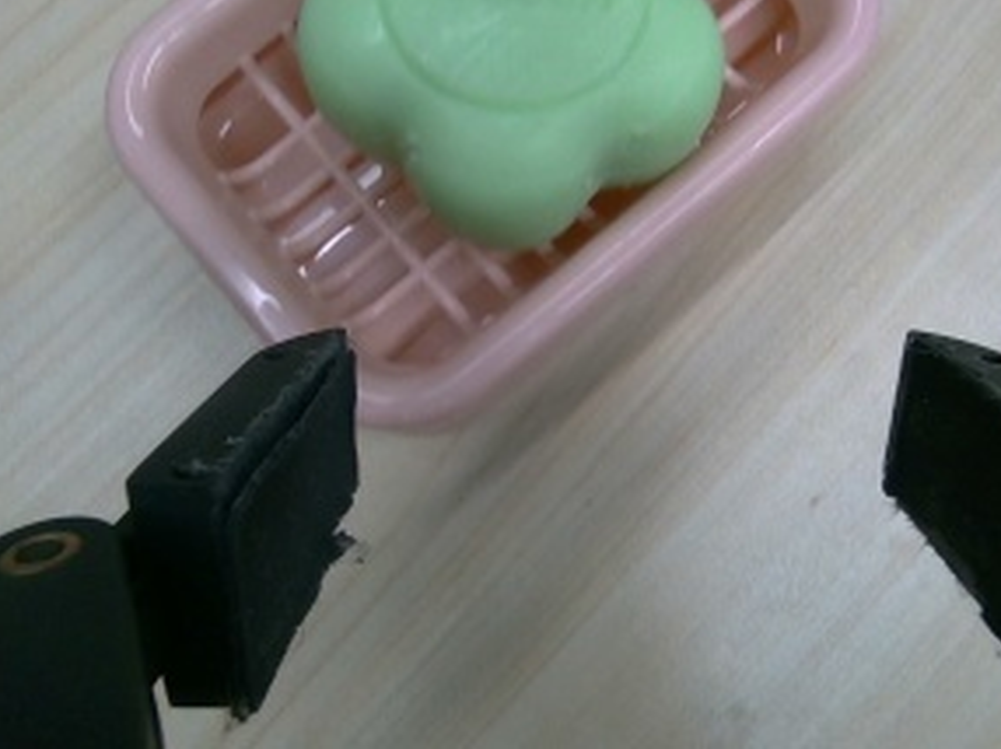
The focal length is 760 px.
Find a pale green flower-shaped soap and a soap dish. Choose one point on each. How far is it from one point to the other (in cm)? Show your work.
Pale green flower-shaped soap: at (512, 36), depth ≈ 10.8 cm
Soap dish: at (316, 239), depth ≈ 14.3 cm
Difference across the image ≈ 4.6 cm
Depth difference = 14.3 − 10.8 = 3.5 cm
Distance = √(difference across the image² + depth difference²) = √(4.6² + 3.5²) = 5.8 cm
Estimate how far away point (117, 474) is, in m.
0.149
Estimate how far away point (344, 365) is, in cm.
9.0
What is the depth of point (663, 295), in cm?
15.7
